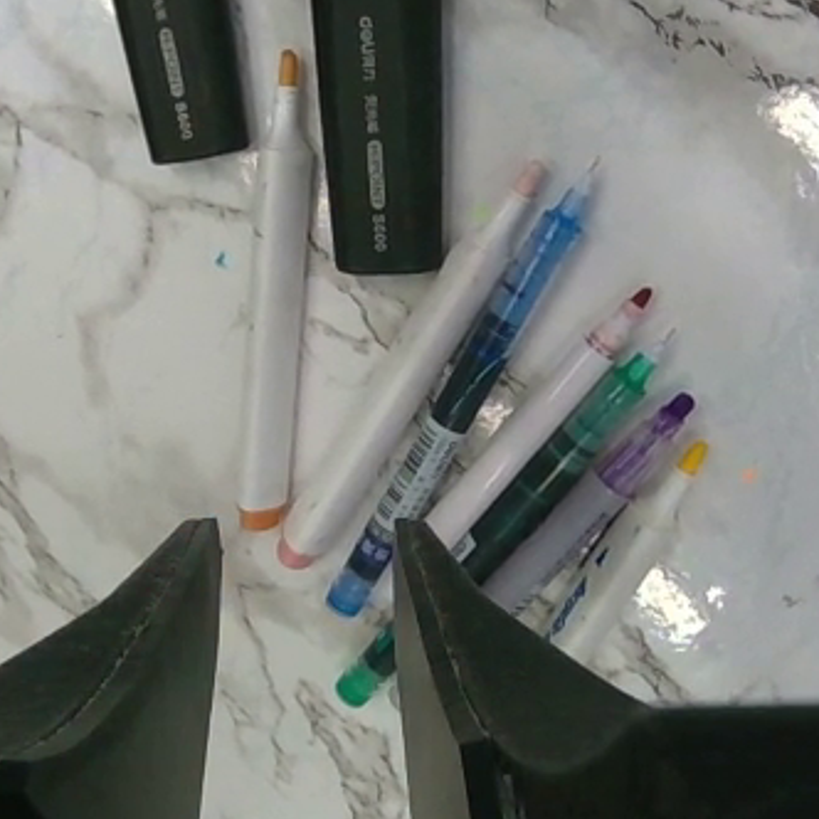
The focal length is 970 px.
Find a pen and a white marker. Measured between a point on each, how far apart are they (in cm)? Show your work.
Pen: pixel (477, 366), depth ≈ 21.4 cm
White marker: pixel (284, 164), depth ≈ 21.2 cm
Difference in the image plane ≈ 6.1 cm
Depth difference = 21.4 − 21.2 = 0.2 cm
Straight-line distance = √(difference in the image plane² + depth difference²) = √(6.1² + 0.2²) = 6.1 cm
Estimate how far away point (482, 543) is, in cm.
22.6
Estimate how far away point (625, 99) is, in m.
0.197
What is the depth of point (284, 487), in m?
0.240
